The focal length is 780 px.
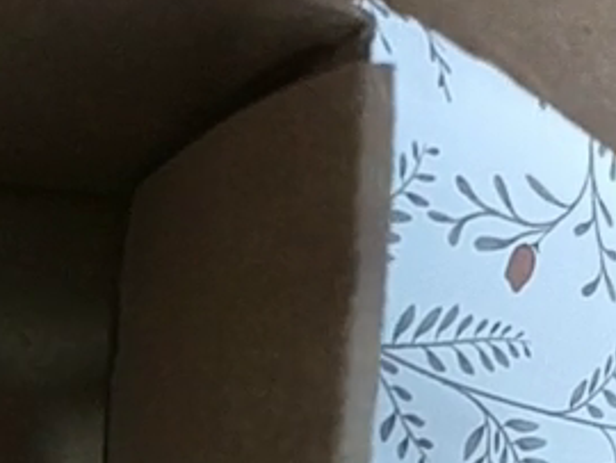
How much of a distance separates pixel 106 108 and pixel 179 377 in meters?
0.032

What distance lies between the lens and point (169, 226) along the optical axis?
95 millimetres

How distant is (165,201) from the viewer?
0.097m

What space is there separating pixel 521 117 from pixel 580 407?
6.3cm

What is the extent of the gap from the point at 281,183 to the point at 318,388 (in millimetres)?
20

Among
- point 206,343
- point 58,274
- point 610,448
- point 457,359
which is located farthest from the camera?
point 610,448

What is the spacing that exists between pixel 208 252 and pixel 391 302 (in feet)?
0.193

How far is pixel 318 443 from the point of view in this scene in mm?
62

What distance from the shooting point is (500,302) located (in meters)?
0.151

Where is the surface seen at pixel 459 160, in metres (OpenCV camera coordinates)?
(0.030, -0.014, 0.151)

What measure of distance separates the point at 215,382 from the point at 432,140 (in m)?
0.083

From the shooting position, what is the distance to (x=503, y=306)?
0.496 feet

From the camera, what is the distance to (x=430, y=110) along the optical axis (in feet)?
0.487

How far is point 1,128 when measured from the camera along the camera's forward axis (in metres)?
0.088

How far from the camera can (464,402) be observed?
0.142 meters

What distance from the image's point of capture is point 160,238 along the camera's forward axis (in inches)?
3.80

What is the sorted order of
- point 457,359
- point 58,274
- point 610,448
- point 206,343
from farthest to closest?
point 610,448 → point 457,359 → point 58,274 → point 206,343

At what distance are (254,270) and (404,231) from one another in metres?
0.069

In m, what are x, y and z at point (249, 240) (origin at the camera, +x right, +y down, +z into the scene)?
(-0.006, 0.001, 0.077)

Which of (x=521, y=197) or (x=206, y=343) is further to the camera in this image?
(x=521, y=197)

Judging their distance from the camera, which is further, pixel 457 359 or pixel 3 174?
pixel 457 359

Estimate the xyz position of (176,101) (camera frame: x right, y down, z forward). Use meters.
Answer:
(-0.015, -0.015, 0.087)

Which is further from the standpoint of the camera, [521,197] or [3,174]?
[521,197]
